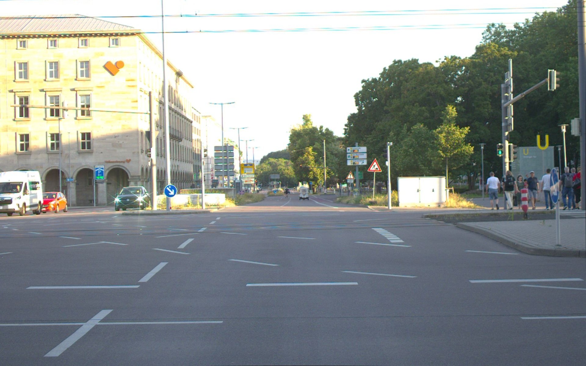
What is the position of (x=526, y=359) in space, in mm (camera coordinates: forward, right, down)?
(8376, 1890, 1437)

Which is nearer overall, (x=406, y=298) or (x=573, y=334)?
(x=573, y=334)

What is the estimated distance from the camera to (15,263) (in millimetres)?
17955

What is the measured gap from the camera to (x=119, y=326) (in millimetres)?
10369

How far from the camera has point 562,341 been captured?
9182 millimetres

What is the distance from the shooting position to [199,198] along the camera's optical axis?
58.7 meters

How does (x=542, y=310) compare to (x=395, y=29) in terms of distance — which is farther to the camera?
(x=395, y=29)

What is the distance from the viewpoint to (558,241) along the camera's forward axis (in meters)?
18.5

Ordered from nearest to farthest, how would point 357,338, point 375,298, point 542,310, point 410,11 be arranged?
point 357,338
point 542,310
point 375,298
point 410,11

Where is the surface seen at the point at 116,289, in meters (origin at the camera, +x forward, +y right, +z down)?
(13.77, -2.30, 1.45)

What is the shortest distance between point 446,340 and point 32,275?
8.34 m

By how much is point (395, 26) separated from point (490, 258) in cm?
1425

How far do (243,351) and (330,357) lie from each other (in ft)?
2.62

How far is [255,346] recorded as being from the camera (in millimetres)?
9125

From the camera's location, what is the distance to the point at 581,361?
830 cm

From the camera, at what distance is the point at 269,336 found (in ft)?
31.6

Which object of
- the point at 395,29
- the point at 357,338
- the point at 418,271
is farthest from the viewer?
the point at 395,29

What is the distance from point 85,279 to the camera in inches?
593

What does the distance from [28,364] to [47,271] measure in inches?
319

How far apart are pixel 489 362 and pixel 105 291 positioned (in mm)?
6673

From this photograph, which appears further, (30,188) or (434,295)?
(30,188)

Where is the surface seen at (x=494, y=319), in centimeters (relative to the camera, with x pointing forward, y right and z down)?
(1045, 204, 139)

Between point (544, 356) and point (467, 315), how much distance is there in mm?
2284
